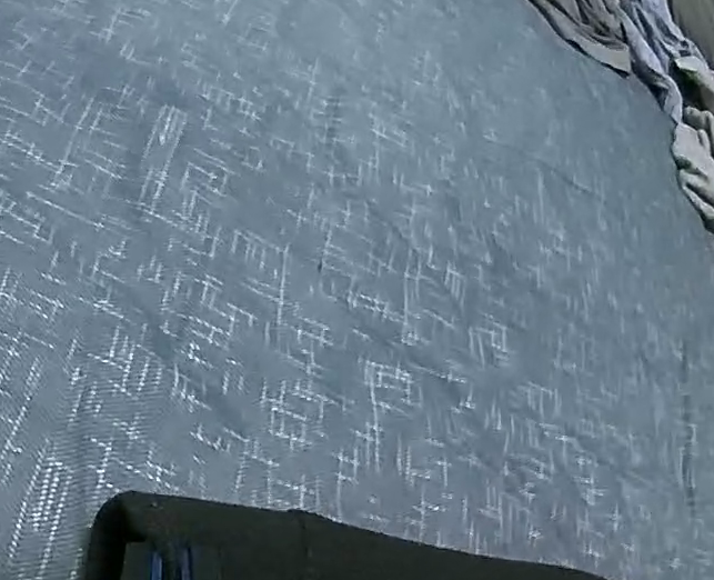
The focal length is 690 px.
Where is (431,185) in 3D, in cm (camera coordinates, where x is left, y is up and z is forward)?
(-3.8, 5.1, 33.4)

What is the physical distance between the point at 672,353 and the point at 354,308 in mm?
231

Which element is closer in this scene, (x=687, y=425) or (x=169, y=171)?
(x=169, y=171)

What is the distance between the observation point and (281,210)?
26.8 centimetres

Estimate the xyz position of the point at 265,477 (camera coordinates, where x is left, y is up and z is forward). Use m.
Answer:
(0.026, -0.056, 0.198)

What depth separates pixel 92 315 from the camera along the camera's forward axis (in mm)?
197

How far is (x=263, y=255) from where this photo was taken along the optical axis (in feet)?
0.820

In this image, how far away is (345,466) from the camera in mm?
216

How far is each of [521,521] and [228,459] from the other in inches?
4.69

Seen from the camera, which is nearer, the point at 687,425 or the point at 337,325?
the point at 337,325

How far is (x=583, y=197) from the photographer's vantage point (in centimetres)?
41.7

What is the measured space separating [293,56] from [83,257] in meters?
0.185

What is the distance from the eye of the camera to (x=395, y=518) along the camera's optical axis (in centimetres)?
21.6

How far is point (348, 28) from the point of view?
1.276ft

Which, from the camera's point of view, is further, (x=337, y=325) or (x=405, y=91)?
(x=405, y=91)

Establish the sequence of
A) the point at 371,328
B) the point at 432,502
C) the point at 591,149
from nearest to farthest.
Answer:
the point at 432,502
the point at 371,328
the point at 591,149

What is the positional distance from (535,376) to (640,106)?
1.384ft

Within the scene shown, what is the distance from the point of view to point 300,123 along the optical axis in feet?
1.017

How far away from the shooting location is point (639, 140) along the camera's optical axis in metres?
0.545

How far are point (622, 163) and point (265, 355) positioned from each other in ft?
1.230

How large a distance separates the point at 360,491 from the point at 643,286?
27.0 cm

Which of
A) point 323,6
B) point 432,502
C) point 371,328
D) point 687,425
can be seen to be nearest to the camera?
point 432,502

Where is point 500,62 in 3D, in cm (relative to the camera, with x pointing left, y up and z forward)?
(-10.9, 16.2, 46.9)
